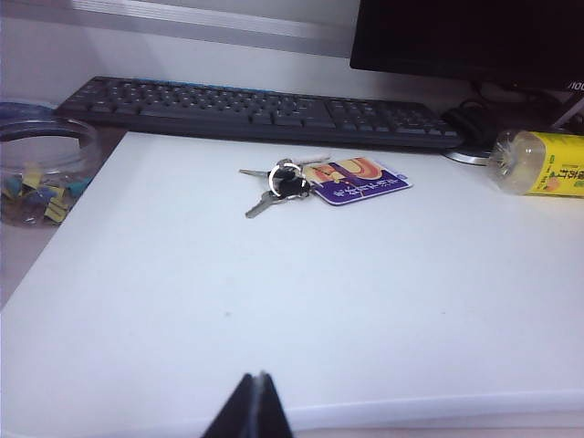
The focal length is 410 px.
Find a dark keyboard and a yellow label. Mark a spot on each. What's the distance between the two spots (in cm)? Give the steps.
Dark keyboard: at (142, 105), depth ≈ 45.1 cm
Yellow label: at (560, 177), depth ≈ 41.6 cm
Offset in the image plane ≈ 43.9 cm
Depth offset = 45.1 - 41.6 = 3.5 cm
Straight-line distance = √(offset in the image plane² + depth offset²) = √(43.9² + 3.5²) = 44.0 cm
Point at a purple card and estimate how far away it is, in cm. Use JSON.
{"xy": [345, 182], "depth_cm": 39.4}
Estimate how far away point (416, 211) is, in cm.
37.7
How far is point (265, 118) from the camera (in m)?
0.458
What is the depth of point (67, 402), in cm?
18.7
